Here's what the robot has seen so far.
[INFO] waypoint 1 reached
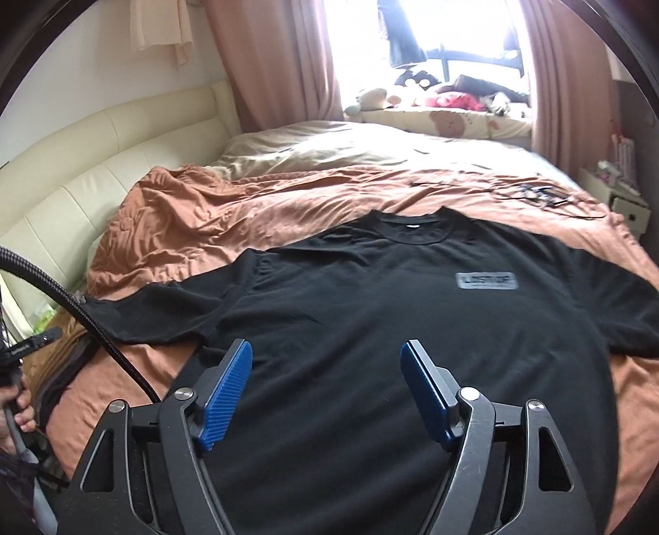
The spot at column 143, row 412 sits six centimetres from the camera.
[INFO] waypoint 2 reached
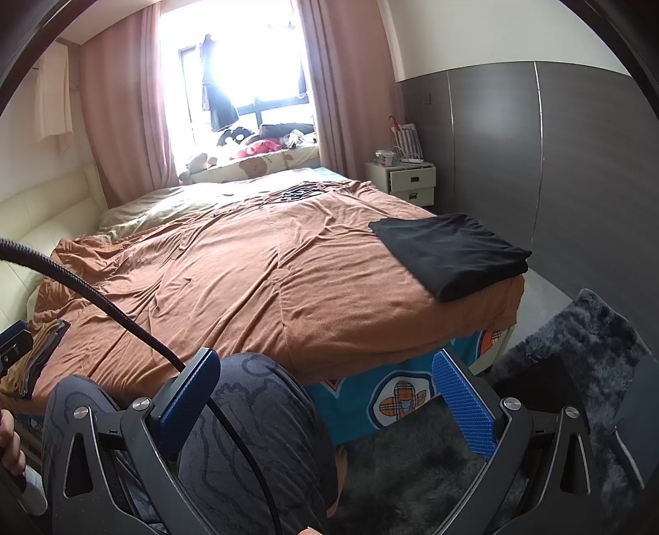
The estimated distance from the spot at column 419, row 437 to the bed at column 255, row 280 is sixty-one centimetres.
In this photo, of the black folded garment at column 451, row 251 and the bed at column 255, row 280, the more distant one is the bed.
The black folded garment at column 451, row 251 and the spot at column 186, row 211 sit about one hundred thirty-seven centimetres from each other.
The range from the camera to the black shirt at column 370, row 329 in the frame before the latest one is twenty-nine centimetres.
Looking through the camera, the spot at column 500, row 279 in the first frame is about thirty centimetres away.
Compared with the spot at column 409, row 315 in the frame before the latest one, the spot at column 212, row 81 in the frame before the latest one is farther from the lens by eighty-eight centimetres.
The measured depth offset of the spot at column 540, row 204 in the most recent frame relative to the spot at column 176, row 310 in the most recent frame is twenty-nine centimetres.
